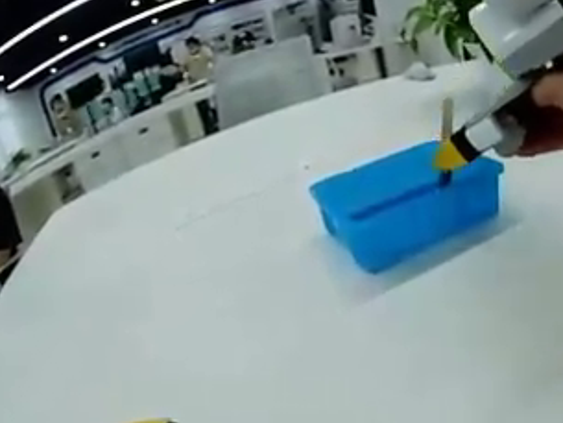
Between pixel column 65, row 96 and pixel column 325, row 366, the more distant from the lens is pixel column 65, row 96.
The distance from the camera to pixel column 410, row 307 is eleven inches.
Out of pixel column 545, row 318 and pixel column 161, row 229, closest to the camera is pixel column 545, row 318.
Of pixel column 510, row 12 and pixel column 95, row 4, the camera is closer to pixel column 510, row 12.
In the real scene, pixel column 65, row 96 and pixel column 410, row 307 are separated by two hundred nineteen inches, point to point.
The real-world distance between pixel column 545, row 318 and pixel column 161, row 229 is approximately twenty-one inches.
